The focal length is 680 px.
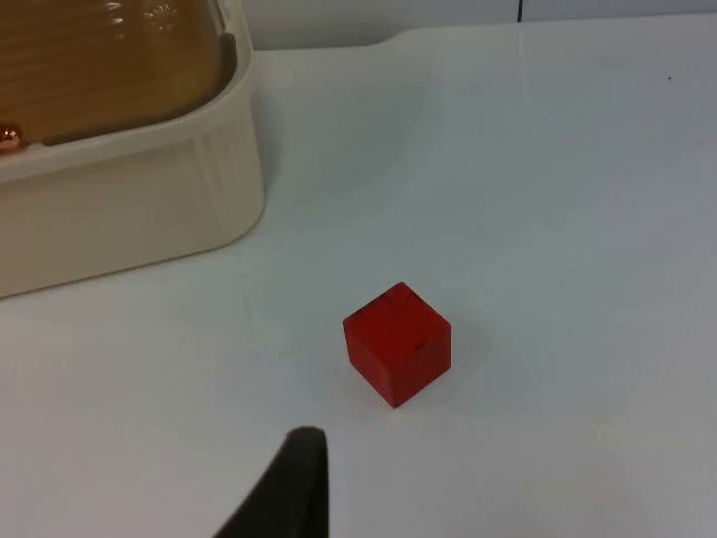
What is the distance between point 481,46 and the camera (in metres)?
0.703

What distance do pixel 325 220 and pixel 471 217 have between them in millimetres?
117

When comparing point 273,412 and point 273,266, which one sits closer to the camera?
point 273,412

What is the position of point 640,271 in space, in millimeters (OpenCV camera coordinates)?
(200, 2, 490)

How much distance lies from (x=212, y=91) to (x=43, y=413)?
23.9 centimetres

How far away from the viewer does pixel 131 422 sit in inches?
17.50

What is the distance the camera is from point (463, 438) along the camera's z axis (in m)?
0.416

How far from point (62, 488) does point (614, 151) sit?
0.483 m

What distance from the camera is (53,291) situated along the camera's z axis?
0.529 m

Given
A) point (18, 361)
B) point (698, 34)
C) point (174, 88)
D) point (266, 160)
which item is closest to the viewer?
point (174, 88)

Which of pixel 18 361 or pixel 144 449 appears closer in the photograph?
pixel 144 449

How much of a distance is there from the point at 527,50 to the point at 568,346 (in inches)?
14.13

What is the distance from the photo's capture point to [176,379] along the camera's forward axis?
18.26 inches

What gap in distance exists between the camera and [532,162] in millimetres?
578

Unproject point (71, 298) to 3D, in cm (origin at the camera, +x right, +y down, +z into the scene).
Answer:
(-21.7, 2.2, 52.2)

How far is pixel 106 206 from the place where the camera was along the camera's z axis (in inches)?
18.73

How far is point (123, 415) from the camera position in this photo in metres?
0.448
